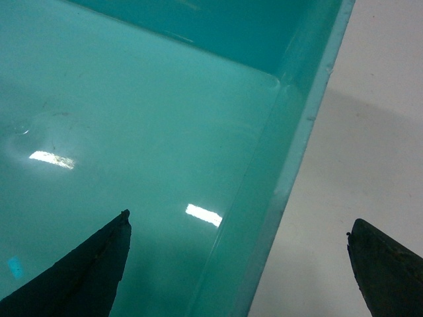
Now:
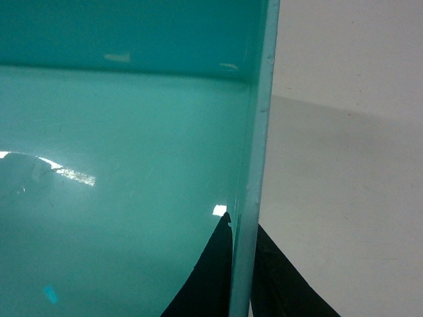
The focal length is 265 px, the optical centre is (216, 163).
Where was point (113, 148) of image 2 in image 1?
[102, 137]
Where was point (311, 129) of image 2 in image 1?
[312, 143]
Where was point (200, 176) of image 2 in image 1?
[193, 178]
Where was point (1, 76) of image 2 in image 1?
out of view
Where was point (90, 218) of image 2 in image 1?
[71, 211]
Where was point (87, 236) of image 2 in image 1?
[66, 229]
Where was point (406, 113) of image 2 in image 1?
[407, 138]
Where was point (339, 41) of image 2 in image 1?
[350, 53]
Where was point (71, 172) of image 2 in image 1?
[54, 158]
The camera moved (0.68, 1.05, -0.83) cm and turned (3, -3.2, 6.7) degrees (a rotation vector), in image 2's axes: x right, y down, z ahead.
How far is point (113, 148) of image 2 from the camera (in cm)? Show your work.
Match in image 1: (102, 137)
Lens distortion: small
Without the rotation = (102, 137) rotated by (-3, 3.2, -6.7) degrees = (118, 164)
Disparity in y = 164 − 148 = 16 px
Pixels from centre = 164 − 163 = 1 px
Depth = (focal length × move down − pixels from centre × move ahead) ÷ disparity = (265 × 1.05 − 1 × (-0.83)) ÷ 16 = (278.25 − (-0.83)) ÷ 16 = 279.08 ÷ 16 = 17.4 cm
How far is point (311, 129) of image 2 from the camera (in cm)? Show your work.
Match in image 1: (312, 143)
Lens distortion: small
Without the rotation = (312, 143) rotated by (-3, 3.2, -6.7) degrees = (326, 144)
Disparity in x = 326 − 311 = 15 px
Pixels from centre = 326 − 216 = 110 px
Depth = (focal length × move right − pixels from centre × move ahead) ÷ disparity = (265 × 0.68 − 110 × (-0.83)) ÷ 15 = (180.2 − (-91.3)) ÷ 15 = 271.5 ÷ 15 = 18.1 cm
